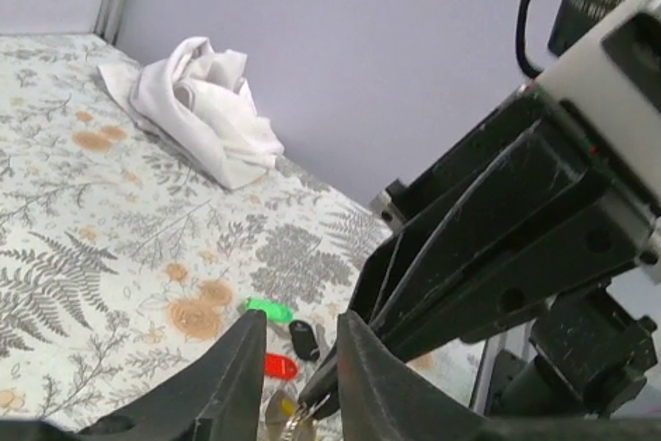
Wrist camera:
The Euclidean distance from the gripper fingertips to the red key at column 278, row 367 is 28.7 centimeters.
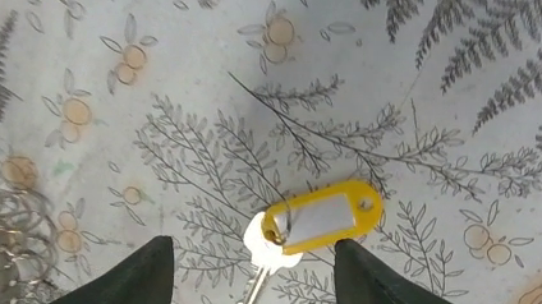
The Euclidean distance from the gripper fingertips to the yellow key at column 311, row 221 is 5.3 centimeters.
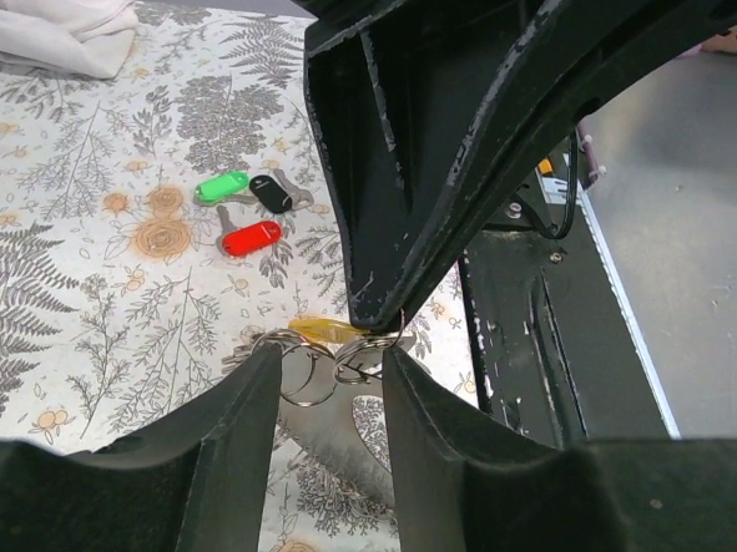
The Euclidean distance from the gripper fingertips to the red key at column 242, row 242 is 24.1 centimeters.
